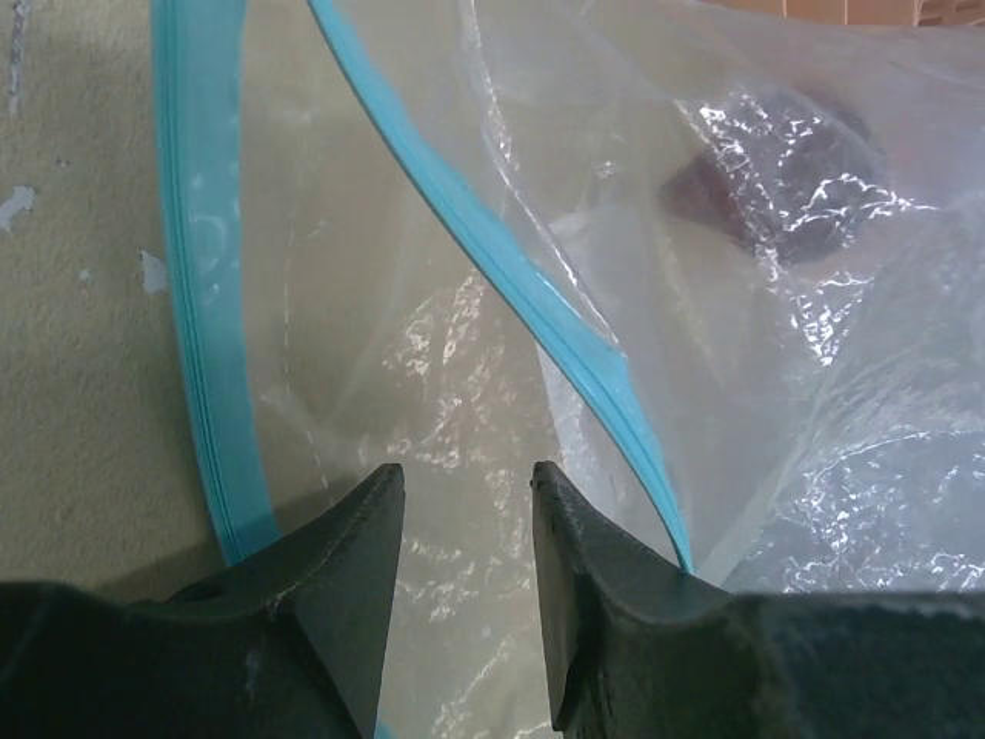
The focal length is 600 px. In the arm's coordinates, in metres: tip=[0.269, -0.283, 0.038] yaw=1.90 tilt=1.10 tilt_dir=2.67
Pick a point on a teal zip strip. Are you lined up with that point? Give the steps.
Teal zip strip: pixel (590, 362)
Where the gripper would land if lowered vertically: (400, 459)
Error right in the image ~ 0.063 m
Error up in the image ~ 0.021 m
Image right, in the arm's axes = (cos(yaw), sin(yaw)) = (cos(1.90), sin(1.90)) = (-0.323, 0.946)
Image up, in the arm's axes = (-sin(yaw), cos(yaw)) = (-0.946, -0.323)
Move = error right * image right + error up * image up = 0.063 * (-0.323, 0.946) + 0.021 * (-0.946, -0.323) = (-0.040, 0.053) m
New position = tip + move = (0.269, -0.283) + (-0.040, 0.053) = (0.229, -0.230) m
Length of the move = sqrt((-0.040)**2 + 0.053**2) = 0.066 m
Lined up (within 0.02 m)? 0.066 >= 0.02, so no
